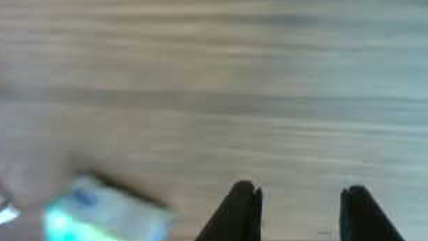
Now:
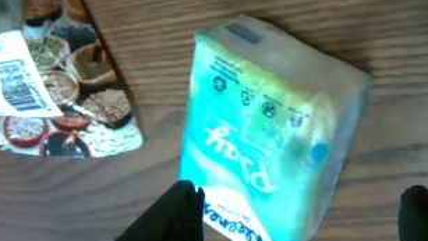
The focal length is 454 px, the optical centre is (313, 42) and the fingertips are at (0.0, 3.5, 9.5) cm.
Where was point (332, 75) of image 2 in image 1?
[142, 221]
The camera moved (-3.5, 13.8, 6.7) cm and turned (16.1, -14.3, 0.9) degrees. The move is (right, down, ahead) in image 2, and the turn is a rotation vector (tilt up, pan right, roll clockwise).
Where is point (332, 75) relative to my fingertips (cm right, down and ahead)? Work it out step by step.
Same point in image 1: (142, 221)
Lens distortion: small
With the camera's turn undone = (142, 221) rotated by (-16.1, 14.3, -0.9) degrees = (250, 376)
Parallax in y = 376 - 75 = 301 px
Pixels from centre = 376 - 42 = 334 px
Depth = (focal length * move down - pixels from centre * move ahead) / parallax = (454 * 13.8 - 334 * 6.7) / 301 = (6265.2 - 2237.8) / 301 = 4027.4 / 301 = 13.4 cm
Right of the camera = (x - centre x) * depth / focal length = (332 - 313) * 13.4 / 454 = 0.6 cm
Down from the camera = (y - centre y) * depth / focal length = (75 - 42) * 13.4 / 454 = 1.0 cm
From the fingertips = (right, down, depth) - fingertips = (0.6, 1.0, 13.4) - (0.0, 3.5, 9.5) = (0.6, -2.5, 3.9) cm
Would the fingertips close on that exact spot? no
